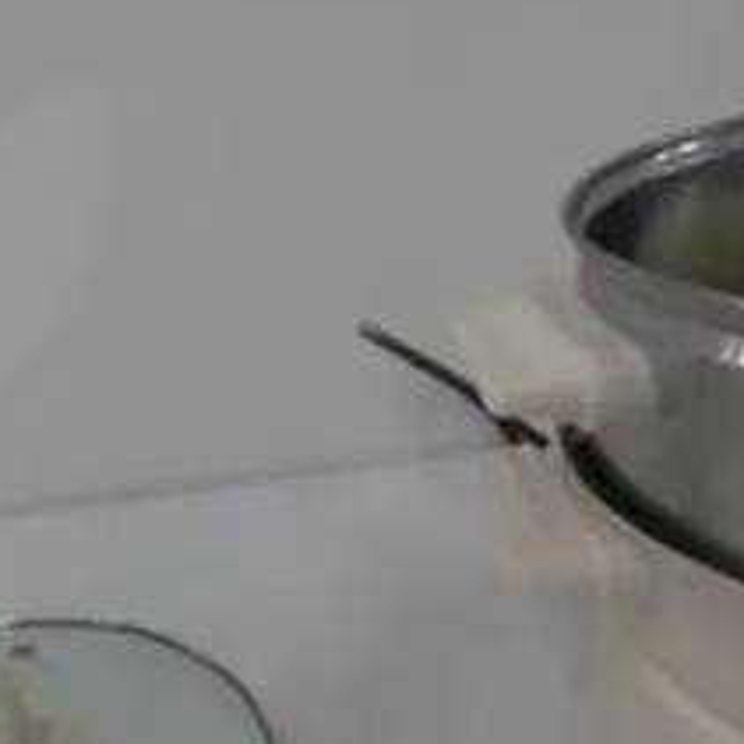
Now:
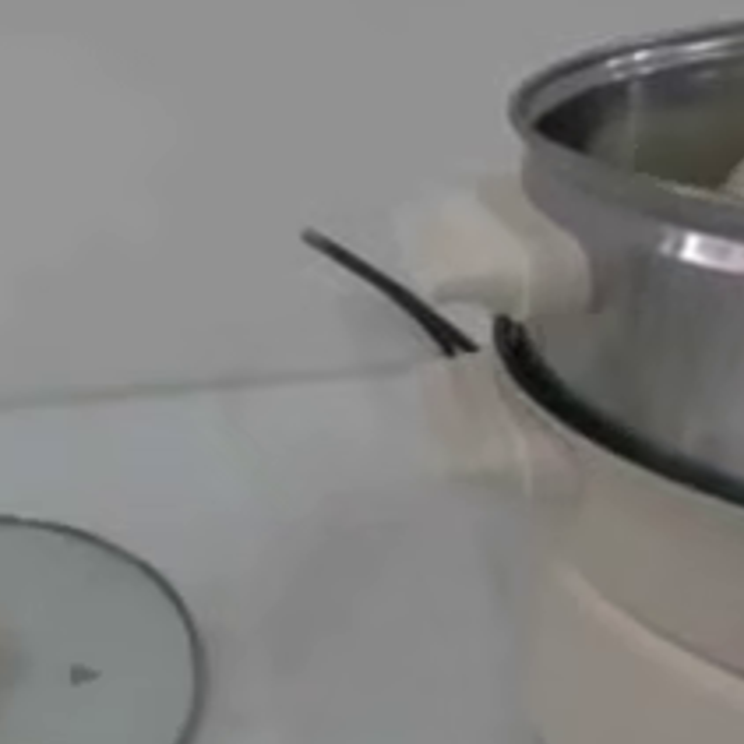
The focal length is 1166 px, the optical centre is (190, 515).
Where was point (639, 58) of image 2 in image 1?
[688, 149]
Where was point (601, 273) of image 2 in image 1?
[663, 380]
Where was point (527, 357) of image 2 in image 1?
[595, 459]
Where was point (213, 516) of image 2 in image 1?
[283, 611]
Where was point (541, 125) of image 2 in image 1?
[592, 229]
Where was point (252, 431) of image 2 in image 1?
[318, 522]
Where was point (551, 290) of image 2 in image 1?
[616, 399]
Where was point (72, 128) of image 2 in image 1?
[129, 235]
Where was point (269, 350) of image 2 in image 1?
[331, 439]
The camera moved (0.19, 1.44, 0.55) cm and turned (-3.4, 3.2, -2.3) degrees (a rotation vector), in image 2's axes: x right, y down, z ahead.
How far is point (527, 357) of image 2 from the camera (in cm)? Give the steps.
Match in image 1: (595, 459)
Lens distortion: small
Corrected for the turn = (595, 459) rotated by (3.4, -3.2, 2.3) degrees = (528, 406)
Shift in y = 406 − 357 = 49 px
Pixels from centre = 406 − 515 = -109 px
Depth = (focal length × move down − pixels from centre × move ahead) / shift = (1166 × 1.44 − (-109) × 0.55) / 49 = (1679.04 − (-59.95)) / 49 = 1738.99 / 49 = 35.5 cm
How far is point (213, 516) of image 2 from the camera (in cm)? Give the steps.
Match in image 1: (283, 611)
Lens distortion: small
Corrected for the turn = (283, 611) rotated by (3.4, -3.2, 2.3) degrees = (215, 544)
Shift in y = 544 − 516 = 28 px
Pixels from centre = 544 − 515 = 29 px
Depth = (focal length × move down − pixels from centre × move ahead) / shift = (1166 × 1.44 − 29 × 0.55) / 28 = (1679.04 − 15.95) / 28 = 1663.09 / 28 = 59.4 cm
